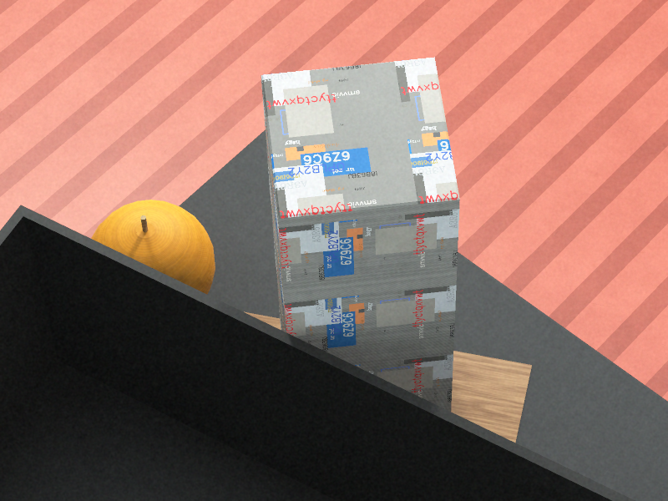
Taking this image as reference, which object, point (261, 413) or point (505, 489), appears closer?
point (505, 489)

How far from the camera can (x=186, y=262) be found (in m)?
1.024

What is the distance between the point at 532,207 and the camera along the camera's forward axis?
6.646ft

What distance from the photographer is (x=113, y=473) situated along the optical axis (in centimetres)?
101.3

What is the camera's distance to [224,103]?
82.69 inches

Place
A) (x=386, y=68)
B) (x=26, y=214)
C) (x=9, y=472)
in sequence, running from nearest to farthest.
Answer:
1. (x=386, y=68)
2. (x=26, y=214)
3. (x=9, y=472)

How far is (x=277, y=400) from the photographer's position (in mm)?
957

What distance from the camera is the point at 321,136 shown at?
34.24 inches

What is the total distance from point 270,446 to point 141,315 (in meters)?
0.087

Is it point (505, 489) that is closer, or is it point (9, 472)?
point (505, 489)

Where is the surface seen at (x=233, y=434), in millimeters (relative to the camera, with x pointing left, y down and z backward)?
(45, 83, -1007)

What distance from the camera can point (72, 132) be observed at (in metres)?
2.085

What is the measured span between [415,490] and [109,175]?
1142 mm

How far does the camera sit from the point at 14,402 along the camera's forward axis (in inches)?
40.29

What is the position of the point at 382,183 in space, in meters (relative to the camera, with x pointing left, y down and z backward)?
(-0.019, -0.026, -0.856)

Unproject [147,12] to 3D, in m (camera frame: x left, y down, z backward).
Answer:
(0.180, -0.230, -2.165)

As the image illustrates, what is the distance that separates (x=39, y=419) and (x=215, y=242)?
12.6 cm

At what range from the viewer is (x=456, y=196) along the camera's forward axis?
852mm

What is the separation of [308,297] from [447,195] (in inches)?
3.13

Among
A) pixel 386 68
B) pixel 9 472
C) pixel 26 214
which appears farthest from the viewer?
pixel 9 472

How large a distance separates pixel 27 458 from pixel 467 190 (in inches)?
41.83

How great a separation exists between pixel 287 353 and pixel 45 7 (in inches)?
51.55

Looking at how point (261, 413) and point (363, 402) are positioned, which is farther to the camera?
point (261, 413)
